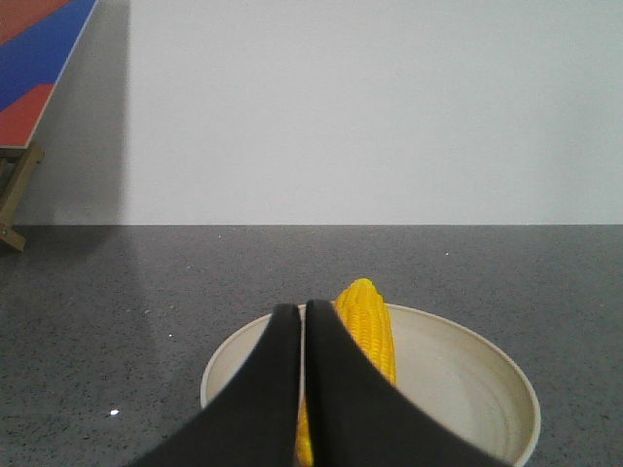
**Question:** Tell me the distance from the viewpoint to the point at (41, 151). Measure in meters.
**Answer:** Close to 0.618 m.

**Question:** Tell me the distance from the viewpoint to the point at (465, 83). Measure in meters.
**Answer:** Close to 0.630 m.

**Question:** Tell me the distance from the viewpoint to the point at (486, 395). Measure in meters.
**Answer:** Close to 0.304 m.

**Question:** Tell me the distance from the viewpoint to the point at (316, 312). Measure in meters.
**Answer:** Close to 0.103 m.

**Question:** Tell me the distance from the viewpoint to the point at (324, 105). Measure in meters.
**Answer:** Close to 0.638 m.

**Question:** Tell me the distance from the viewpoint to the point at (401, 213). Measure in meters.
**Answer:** Close to 0.682 m.

